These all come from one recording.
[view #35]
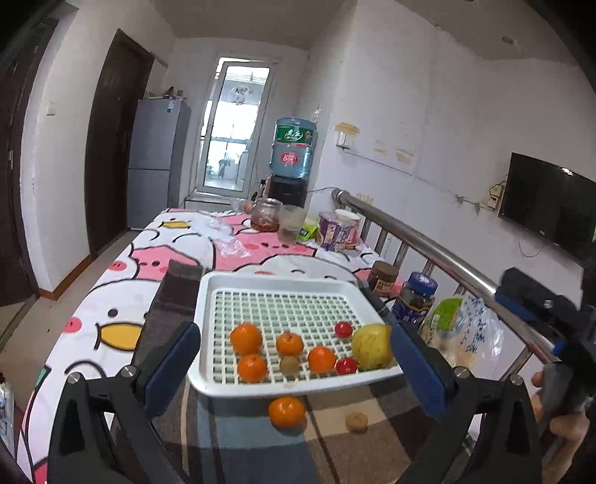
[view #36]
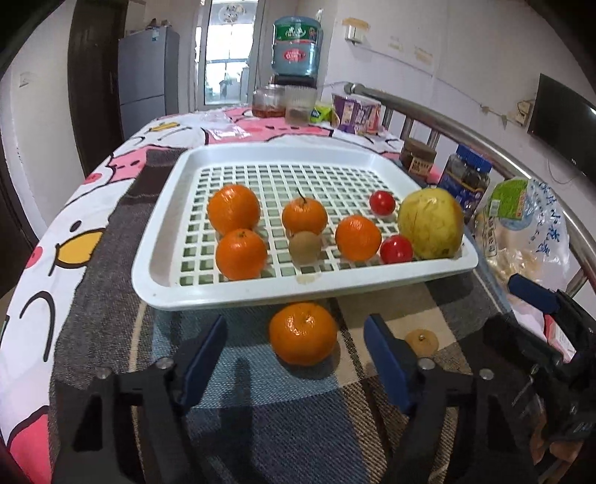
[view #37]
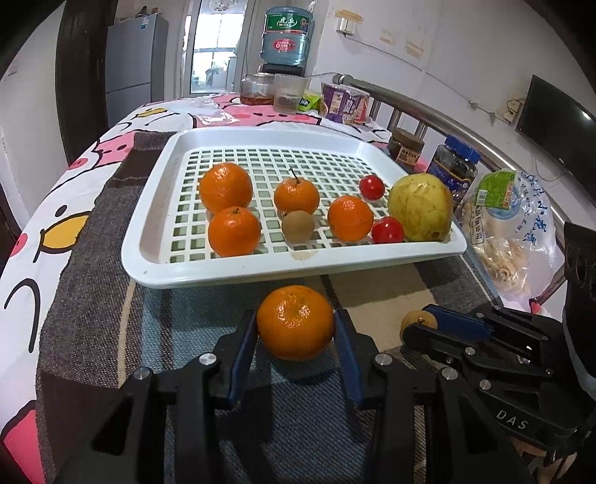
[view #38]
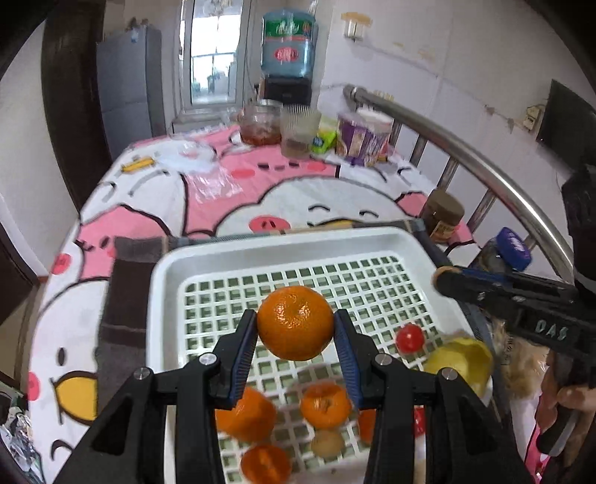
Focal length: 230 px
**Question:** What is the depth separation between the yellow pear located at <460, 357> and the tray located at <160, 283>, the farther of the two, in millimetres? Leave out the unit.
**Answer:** 55

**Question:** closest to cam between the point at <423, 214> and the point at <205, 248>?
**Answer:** point at <205, 248>

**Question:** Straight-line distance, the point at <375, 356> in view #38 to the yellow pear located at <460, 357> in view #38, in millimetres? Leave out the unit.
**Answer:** 131

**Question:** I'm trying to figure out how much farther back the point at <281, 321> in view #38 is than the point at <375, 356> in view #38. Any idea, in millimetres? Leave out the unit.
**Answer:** 26

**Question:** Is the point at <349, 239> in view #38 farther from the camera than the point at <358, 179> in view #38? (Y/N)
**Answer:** N

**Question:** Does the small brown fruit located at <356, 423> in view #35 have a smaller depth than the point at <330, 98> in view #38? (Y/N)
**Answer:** Y

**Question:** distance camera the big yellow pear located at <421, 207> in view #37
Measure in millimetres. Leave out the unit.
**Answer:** 176

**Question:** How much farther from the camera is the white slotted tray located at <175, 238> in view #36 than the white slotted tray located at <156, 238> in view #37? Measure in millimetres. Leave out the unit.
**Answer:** 32

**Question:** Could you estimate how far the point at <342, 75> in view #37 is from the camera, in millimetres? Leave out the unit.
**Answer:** 842

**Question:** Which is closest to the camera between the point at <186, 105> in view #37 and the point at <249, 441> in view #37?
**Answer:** point at <249, 441> in view #37

